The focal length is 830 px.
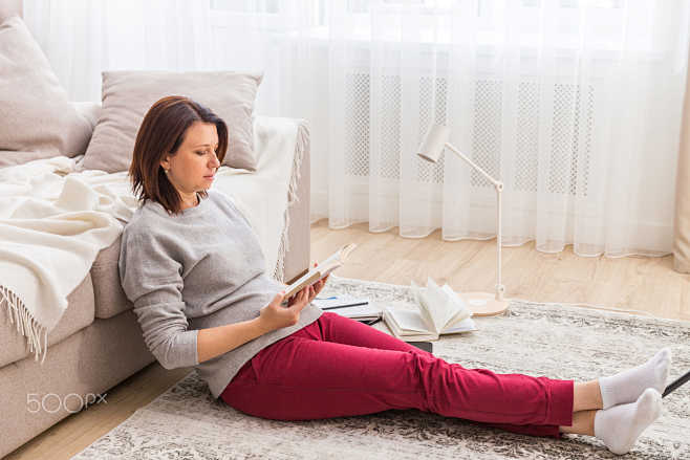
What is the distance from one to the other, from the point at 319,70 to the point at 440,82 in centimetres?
56

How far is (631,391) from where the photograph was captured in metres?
1.75

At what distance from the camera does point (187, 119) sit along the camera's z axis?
1.91 meters

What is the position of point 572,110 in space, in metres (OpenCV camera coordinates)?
(0.90, -0.48, 3.29)

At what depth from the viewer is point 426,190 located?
359 centimetres

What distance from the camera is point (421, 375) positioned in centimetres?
184

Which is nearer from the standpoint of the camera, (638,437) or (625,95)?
(638,437)

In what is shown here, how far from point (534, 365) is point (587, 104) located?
55.0 inches

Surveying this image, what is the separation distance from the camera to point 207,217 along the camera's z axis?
2016 millimetres

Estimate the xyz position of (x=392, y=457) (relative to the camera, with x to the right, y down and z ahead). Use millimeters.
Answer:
(104, 495, 1802)

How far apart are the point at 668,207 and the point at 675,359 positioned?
1.17 m

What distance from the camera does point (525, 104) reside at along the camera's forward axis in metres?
3.40

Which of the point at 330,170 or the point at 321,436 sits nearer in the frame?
the point at 321,436

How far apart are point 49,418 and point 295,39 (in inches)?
88.3

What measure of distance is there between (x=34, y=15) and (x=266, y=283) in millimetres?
2634

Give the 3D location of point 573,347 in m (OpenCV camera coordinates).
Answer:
(0.67, 0.34, 2.42)

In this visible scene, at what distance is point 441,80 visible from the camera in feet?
11.6

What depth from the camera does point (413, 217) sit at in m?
3.61

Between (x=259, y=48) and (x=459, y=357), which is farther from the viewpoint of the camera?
(x=259, y=48)

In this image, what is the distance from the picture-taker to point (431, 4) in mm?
3406

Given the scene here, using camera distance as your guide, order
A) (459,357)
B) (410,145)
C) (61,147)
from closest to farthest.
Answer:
(459,357) < (61,147) < (410,145)

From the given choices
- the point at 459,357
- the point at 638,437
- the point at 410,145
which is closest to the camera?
the point at 638,437

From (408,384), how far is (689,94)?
72.4 inches
